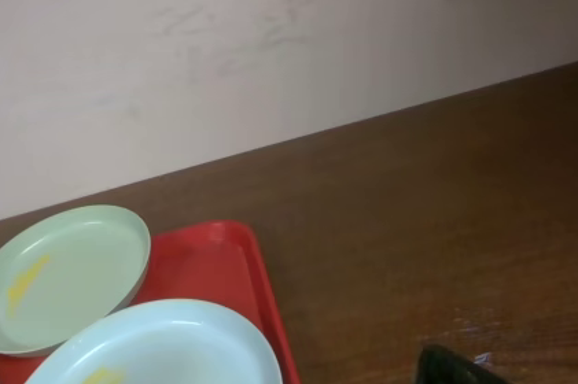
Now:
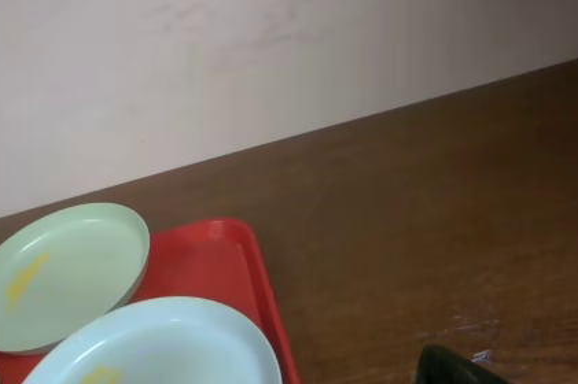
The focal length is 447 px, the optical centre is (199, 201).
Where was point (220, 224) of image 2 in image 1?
[221, 226]
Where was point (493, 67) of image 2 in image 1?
[493, 70]
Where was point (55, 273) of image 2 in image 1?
[56, 275]
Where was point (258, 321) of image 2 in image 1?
[259, 324]
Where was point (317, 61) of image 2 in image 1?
[318, 63]
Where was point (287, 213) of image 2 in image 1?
[288, 215]
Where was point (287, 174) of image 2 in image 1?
[288, 177]
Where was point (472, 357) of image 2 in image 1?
[474, 359]
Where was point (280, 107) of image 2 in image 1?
[281, 110]
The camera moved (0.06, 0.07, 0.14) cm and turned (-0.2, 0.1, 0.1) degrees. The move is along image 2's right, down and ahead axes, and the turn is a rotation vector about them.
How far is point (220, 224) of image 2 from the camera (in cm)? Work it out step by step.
Match in image 1: (221, 226)
Lens distortion: small
Corrected for the turn = (221, 226) rotated by (0.2, -0.1, -0.1) degrees = (220, 224)
Parallax in x = 220 − 220 = 0 px, too small to triangulate
Depth by eye ≈ 44.8 cm
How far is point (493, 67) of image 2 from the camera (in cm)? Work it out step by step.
Match in image 1: (493, 70)
Lens distortion: small
Corrected for the turn = (493, 70) rotated by (0.2, -0.1, -0.1) degrees = (492, 68)
Parallax in x = 492 − 493 = -1 px, too small to triangulate
Depth by eye ≈ 59.2 cm
